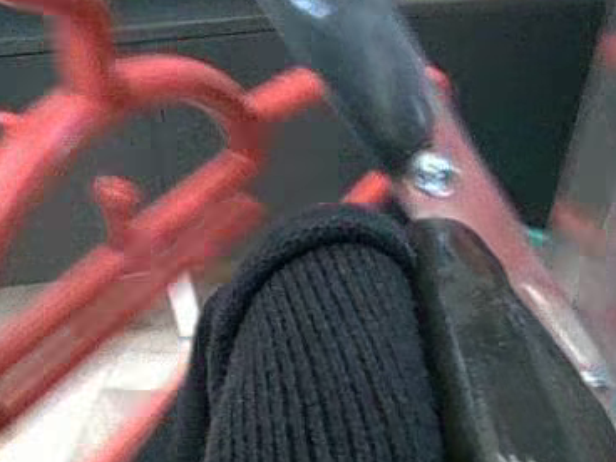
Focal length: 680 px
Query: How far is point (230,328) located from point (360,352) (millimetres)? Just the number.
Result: 19
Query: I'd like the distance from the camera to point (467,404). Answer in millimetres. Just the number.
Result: 62
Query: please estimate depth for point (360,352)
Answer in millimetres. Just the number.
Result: 63
